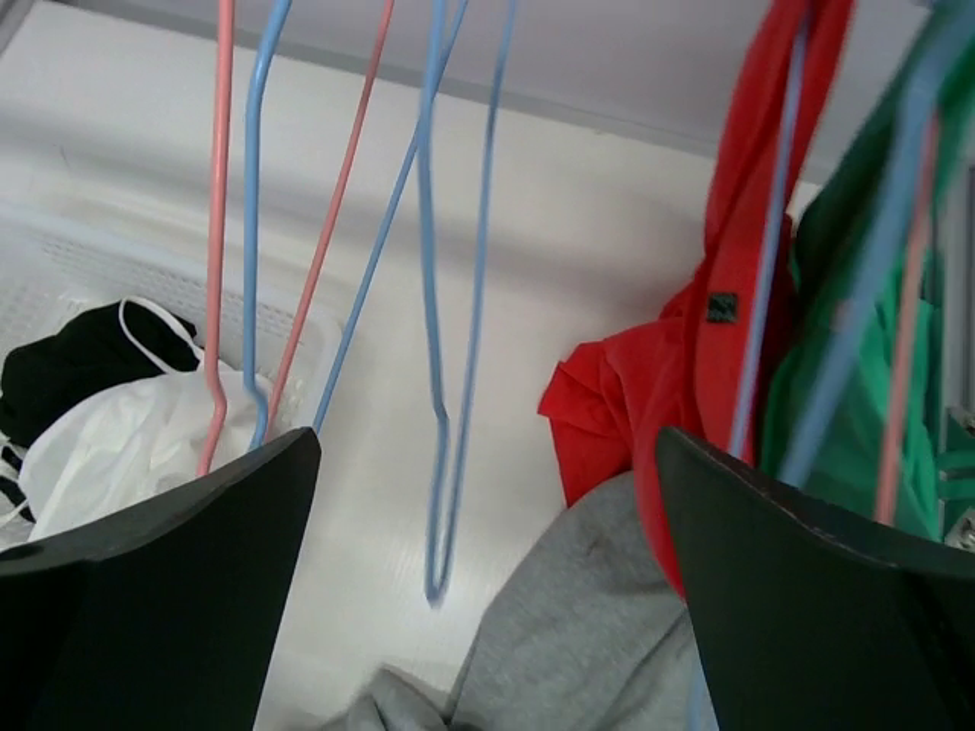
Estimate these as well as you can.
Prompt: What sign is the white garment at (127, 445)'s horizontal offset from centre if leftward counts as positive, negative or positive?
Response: positive

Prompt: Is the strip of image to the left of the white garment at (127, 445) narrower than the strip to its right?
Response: yes

